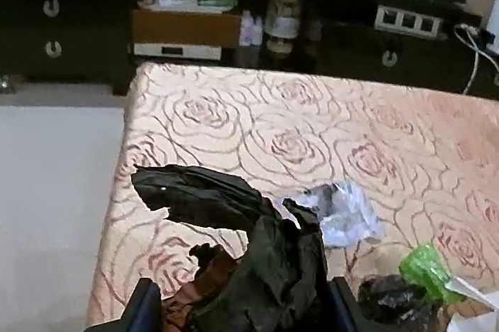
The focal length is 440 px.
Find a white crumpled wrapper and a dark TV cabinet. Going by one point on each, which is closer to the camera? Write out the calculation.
White crumpled wrapper: at (341, 206), depth ≈ 33.9 cm
Dark TV cabinet: at (70, 33), depth ≈ 126.8 cm
Depths: 33.9 < 126.8
Closer to the camera: white crumpled wrapper
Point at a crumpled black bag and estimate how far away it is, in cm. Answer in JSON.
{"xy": [274, 315], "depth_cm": 9.9}
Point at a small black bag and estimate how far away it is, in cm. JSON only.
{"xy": [391, 304], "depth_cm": 26.3}
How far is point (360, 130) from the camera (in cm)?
54.0
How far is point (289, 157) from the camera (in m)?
0.465
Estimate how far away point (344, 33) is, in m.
1.298
